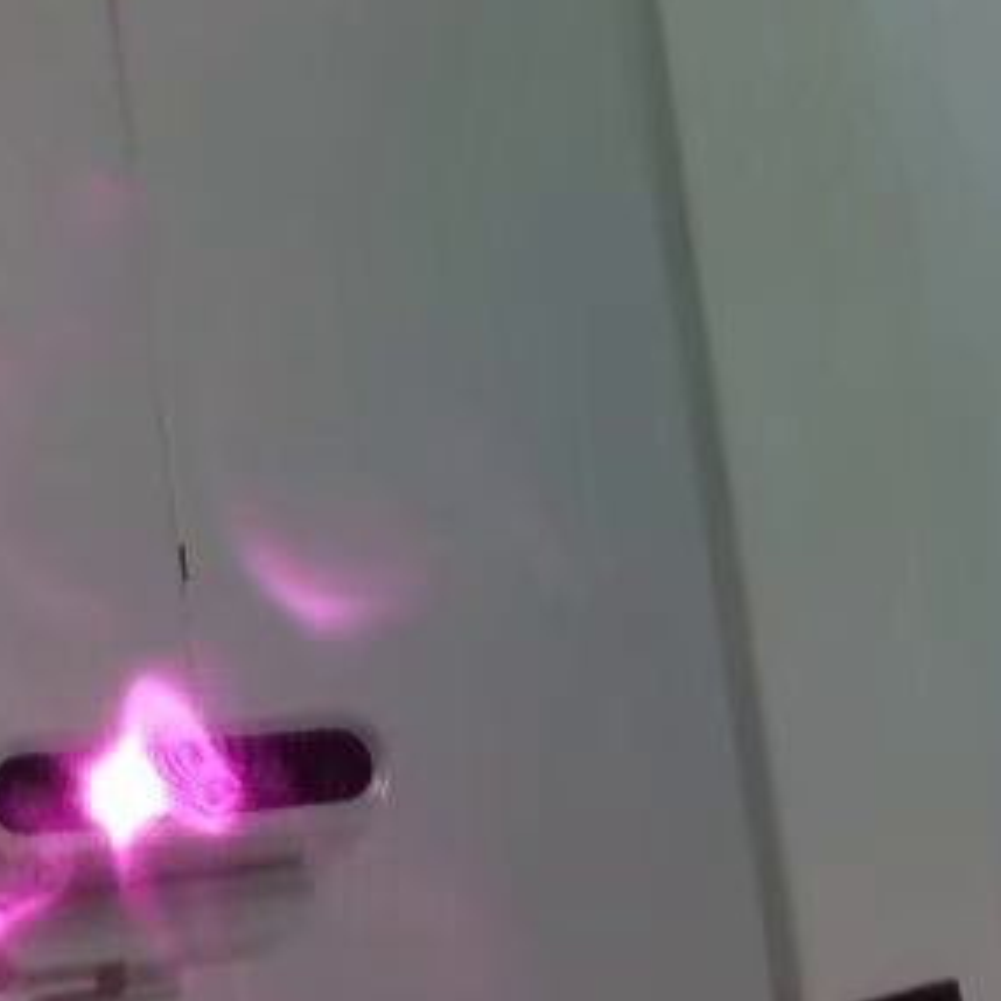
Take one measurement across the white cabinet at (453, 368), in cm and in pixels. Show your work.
True span ≈ 34.1 cm
Endpoints: (168, 403), (692, 339)
Span in the image = √((692 − 168)² + (403 − 339)²) = 528 px
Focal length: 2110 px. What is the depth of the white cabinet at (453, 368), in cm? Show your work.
Depth = focal length × true span ÷ span in the image = 2110 × 34.1 ÷ 528 = 136.3 cm
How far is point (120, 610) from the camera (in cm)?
132.5
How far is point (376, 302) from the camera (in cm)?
139.3
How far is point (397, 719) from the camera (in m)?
1.355
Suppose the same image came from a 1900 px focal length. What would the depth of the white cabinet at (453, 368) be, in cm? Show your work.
Depth = focal length × true span ÷ span in the image = 1900 × 34.1 ÷ 528 = 122.7 cm
